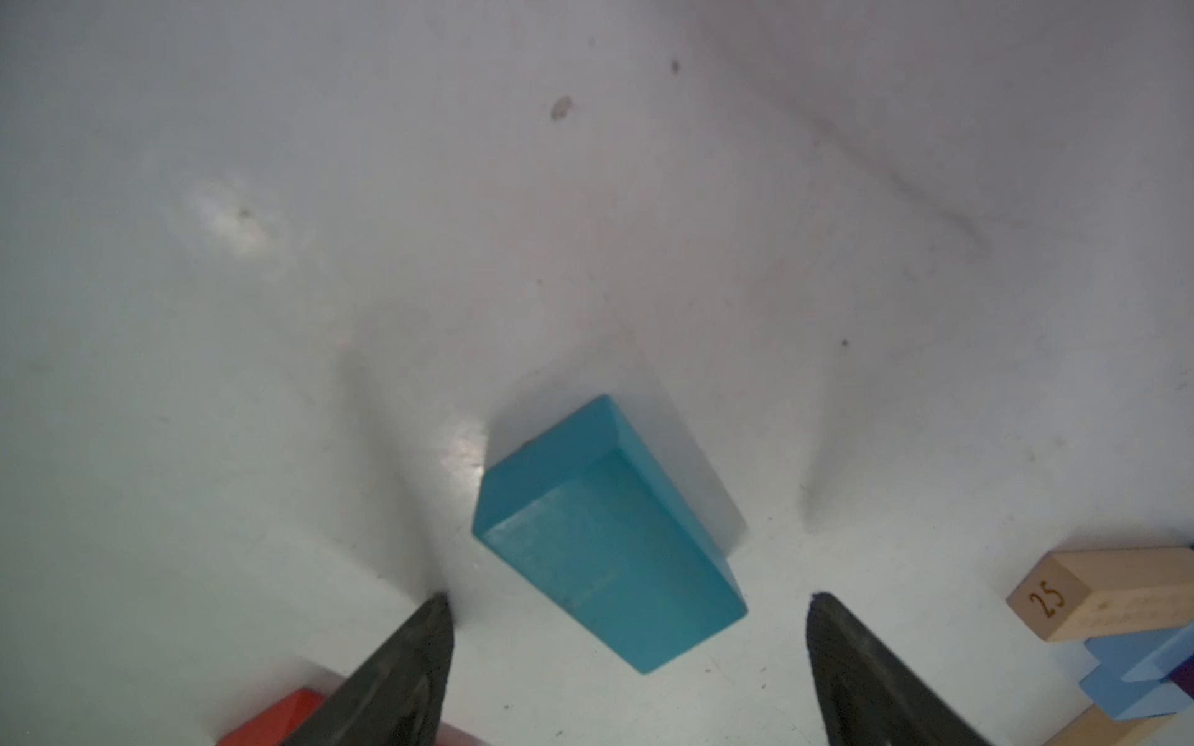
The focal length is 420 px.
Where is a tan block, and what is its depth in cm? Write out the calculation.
Pixel: (1076, 586)
Edge pixels: (1099, 550), (1103, 635)
Size in pixels = sqrt((1103 - 1099)**2 + (635 - 550)**2) = 85 px
Physical size ~ 2.8 cm
Distance from the camera = focal length * physical size / size in pixels = 420 * 2.8 / 85 = 13.8 cm
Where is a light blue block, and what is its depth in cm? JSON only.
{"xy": [586, 519], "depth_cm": 7.5}
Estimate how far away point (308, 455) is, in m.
0.073
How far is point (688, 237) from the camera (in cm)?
6.8
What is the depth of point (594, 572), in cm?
8.1
